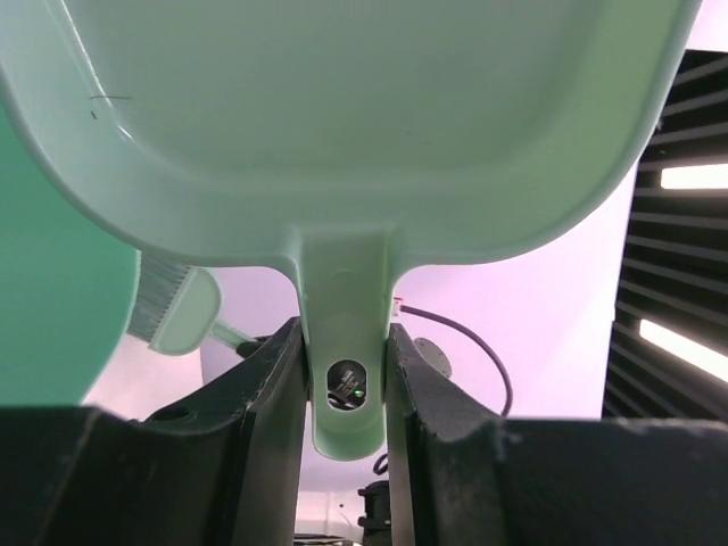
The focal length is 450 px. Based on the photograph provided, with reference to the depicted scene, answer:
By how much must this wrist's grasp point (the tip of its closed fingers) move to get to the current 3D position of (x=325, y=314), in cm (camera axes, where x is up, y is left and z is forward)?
(0.7, 0.5, -2.4)

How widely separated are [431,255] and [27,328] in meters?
0.143

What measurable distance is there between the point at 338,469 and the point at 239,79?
3.292 feet

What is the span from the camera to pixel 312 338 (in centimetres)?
12.8

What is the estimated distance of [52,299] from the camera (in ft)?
0.531

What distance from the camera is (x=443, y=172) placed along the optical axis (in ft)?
0.412

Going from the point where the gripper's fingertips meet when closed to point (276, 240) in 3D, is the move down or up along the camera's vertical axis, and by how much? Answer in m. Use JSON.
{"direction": "up", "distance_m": 0.027}

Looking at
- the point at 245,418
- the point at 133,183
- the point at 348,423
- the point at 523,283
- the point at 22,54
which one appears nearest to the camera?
the point at 245,418

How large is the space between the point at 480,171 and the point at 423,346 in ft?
1.311

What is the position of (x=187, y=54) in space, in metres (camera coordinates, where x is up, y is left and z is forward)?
(0.055, 0.043, 0.108)

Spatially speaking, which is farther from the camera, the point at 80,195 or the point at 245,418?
the point at 80,195

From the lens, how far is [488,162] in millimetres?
124

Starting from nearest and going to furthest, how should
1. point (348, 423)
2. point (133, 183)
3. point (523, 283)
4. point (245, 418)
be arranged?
point (245, 418) < point (133, 183) < point (348, 423) < point (523, 283)

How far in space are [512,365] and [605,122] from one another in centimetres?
97.5

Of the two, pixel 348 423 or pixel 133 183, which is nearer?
pixel 133 183

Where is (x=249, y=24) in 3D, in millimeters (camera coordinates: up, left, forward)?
(60, 26, 105)

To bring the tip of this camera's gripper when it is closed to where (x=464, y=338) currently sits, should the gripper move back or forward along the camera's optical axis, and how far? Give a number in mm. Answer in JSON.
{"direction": "forward", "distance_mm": 835}

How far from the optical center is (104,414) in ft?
0.127

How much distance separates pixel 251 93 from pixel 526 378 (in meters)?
1.022

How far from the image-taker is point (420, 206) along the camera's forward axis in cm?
12.3

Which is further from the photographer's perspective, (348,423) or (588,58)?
(348,423)

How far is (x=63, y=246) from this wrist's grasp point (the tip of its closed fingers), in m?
0.111

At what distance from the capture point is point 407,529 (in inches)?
2.99

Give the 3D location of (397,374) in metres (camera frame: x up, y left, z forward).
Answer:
(-0.021, -0.008, 0.099)

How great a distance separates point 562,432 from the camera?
0.033 meters

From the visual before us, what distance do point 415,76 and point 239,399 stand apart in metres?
0.087

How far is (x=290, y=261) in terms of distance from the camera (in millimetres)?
115
